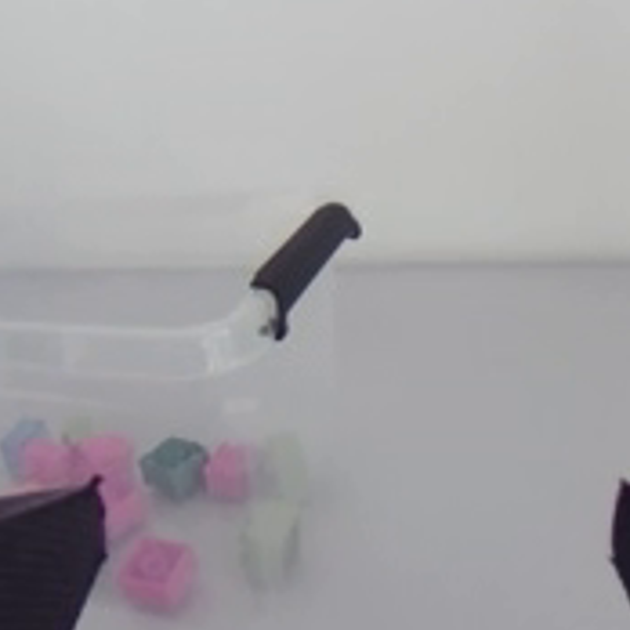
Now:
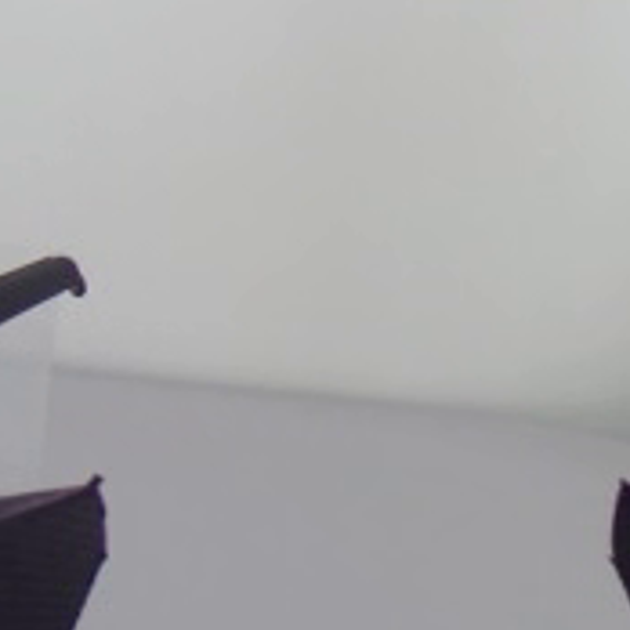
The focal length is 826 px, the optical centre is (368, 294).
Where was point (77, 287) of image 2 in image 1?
[354, 232]
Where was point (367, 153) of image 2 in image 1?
[602, 14]
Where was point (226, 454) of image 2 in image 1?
[504, 344]
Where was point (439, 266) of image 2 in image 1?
out of view
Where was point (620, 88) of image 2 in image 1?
out of view
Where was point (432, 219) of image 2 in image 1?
out of view
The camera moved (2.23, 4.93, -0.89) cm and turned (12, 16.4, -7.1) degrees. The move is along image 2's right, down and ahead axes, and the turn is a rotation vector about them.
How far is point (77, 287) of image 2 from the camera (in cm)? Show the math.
Same point in image 1: (354, 232)
Lens distortion: too large to triangulate
Estimated depth ≈ 39.8 cm
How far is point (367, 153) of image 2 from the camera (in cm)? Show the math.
Same point in image 1: (602, 14)
Lens distortion: too large to triangulate
Estimated depth ≈ 77.5 cm
